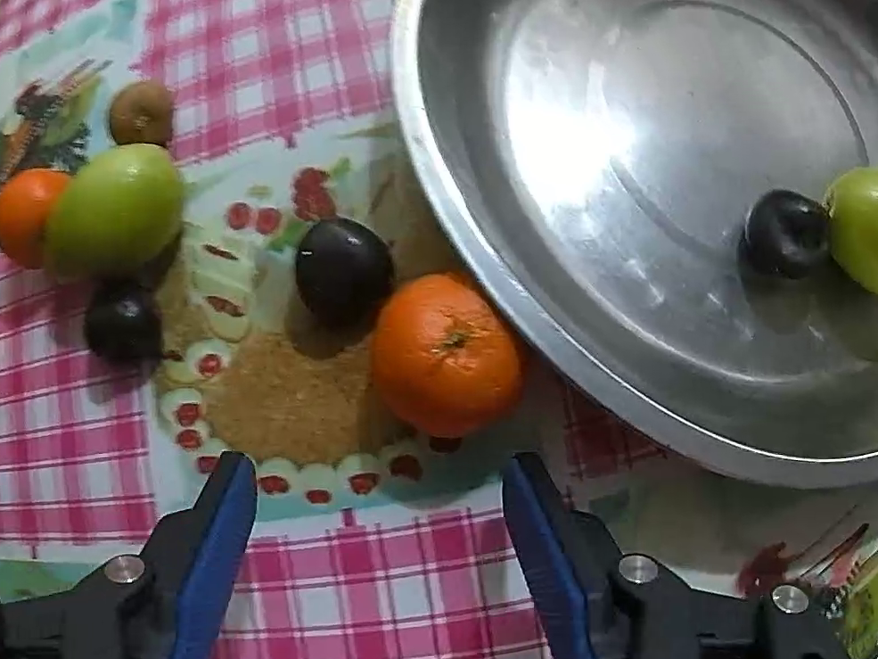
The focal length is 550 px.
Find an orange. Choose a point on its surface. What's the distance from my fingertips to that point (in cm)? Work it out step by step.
Where the fingertips would meet: at (379, 475), depth ≈ 12.9 cm
Orange: at (449, 354), depth ≈ 11.8 cm
Forward = object depth - fingertip depth = 11.8 - 12.9 = -1.1 cm
Right of the fingertips ≈ 1.5 cm
Down from the fingertips ≈ -3.0 cm
Distance = √(forward² + right² + down²) = √((-1.1)² + 1.5² + (-3.0)²) = 3.5 cm
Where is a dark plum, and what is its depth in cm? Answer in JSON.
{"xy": [784, 234], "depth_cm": 11.8}
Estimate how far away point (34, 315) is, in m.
0.183
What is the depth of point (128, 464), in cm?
16.1
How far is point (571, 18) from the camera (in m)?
0.165
